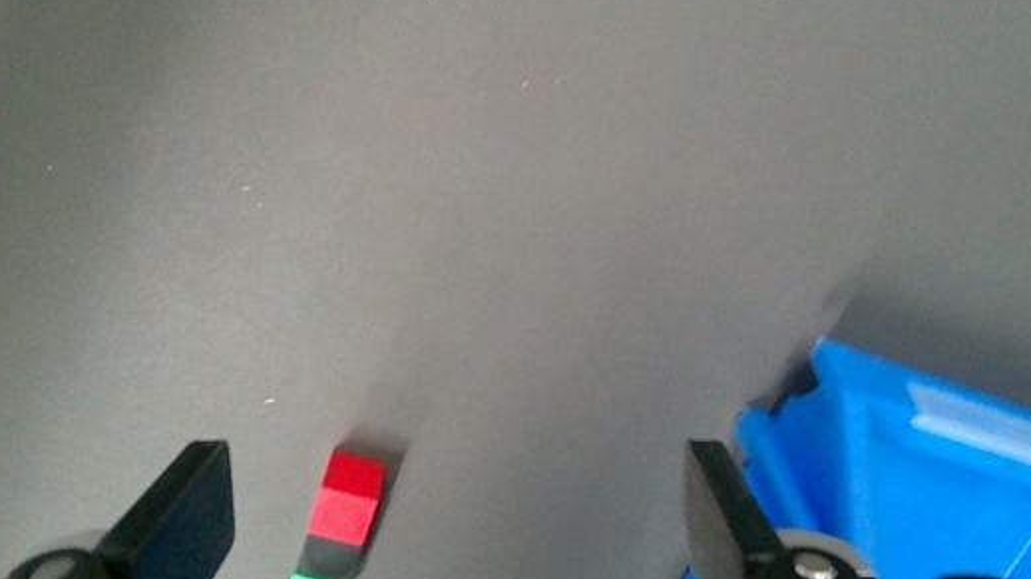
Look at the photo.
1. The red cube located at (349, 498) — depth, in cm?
approx. 44.5 cm
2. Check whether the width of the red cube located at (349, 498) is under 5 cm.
yep
